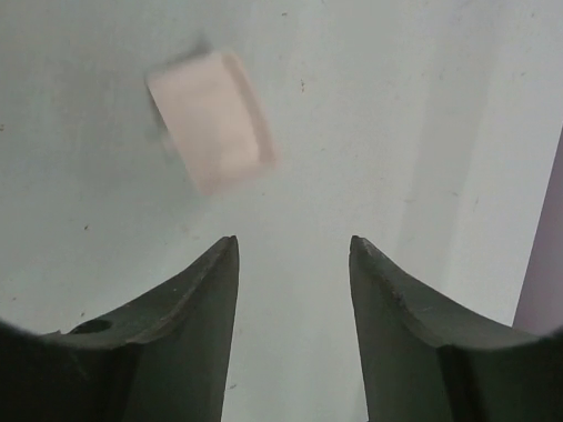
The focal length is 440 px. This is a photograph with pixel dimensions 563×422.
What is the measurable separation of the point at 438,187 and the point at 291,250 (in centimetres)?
14.0

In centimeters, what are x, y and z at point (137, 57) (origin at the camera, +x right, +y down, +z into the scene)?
(-5.2, -5.6, 15.7)

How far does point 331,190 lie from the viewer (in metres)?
0.238

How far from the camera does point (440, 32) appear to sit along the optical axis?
271 mm

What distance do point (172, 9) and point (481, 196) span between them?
29.3cm

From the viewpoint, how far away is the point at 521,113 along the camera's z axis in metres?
0.374

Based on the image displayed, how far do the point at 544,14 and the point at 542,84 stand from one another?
2.43 inches

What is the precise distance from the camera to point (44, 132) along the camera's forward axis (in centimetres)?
14.4

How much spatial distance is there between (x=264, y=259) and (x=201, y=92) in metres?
0.087

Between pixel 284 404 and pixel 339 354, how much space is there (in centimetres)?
4.7

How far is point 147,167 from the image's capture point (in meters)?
0.169

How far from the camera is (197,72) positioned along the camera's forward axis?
173mm

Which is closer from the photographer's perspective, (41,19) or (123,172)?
(41,19)

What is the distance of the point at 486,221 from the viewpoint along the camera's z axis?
37.4cm

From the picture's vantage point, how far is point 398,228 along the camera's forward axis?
0.944 feet

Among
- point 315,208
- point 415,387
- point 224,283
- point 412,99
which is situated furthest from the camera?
point 412,99

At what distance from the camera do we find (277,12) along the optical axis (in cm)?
19.0

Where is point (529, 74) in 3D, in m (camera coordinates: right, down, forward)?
(0.218, -0.120, 0.368)

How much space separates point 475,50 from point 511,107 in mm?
82

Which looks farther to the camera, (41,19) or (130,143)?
(130,143)

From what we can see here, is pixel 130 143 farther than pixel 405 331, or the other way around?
pixel 130 143

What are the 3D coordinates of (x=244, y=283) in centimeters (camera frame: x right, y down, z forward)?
(-1.8, 3.5, 21.3)

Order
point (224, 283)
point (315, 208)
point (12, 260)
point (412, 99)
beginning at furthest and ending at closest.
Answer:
point (412, 99) > point (315, 208) > point (12, 260) > point (224, 283)
